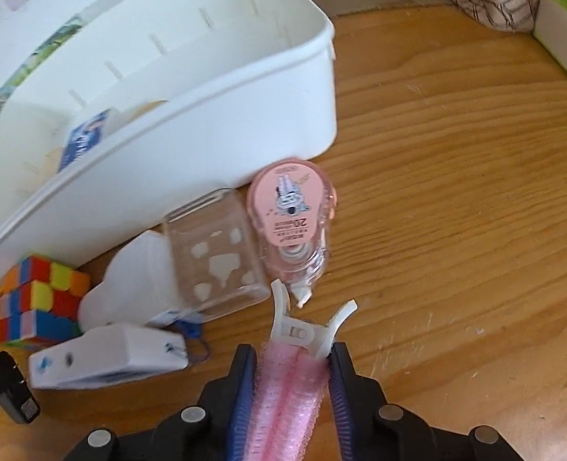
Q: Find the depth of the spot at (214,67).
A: 26.5 centimeters.
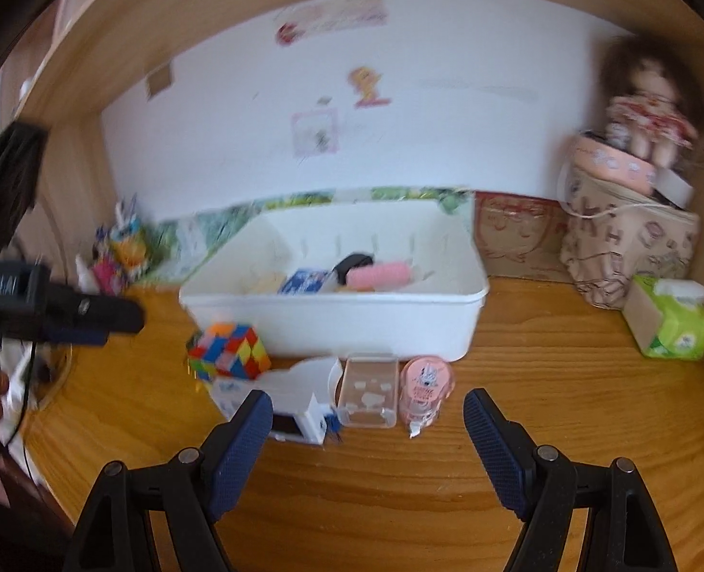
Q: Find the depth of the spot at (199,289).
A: 31.9 centimeters.
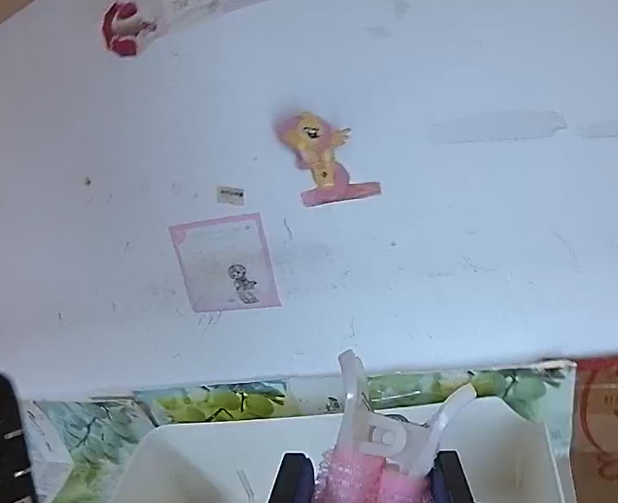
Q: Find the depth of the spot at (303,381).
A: 37.9 centimeters.
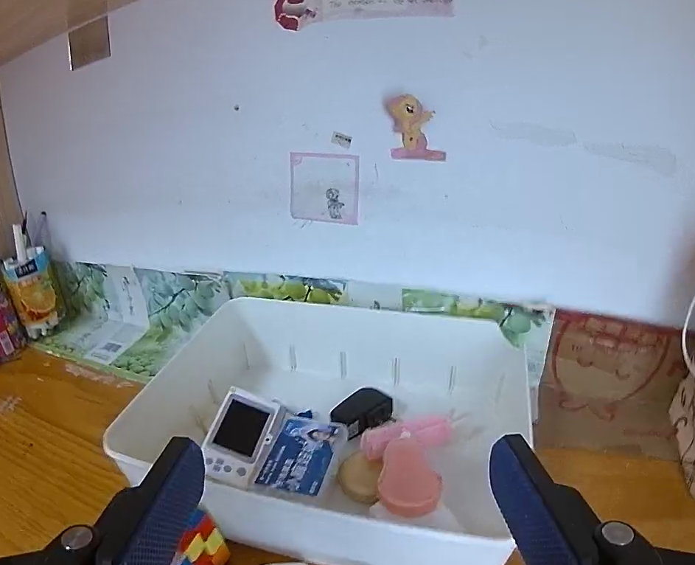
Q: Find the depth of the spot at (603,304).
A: 39.3 centimeters.
